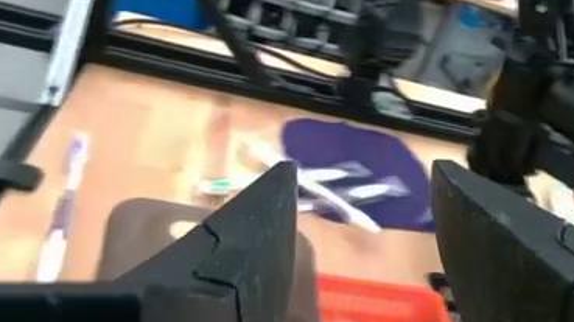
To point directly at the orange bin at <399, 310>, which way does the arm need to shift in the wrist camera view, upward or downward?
Down
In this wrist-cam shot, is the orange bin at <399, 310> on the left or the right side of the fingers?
Right
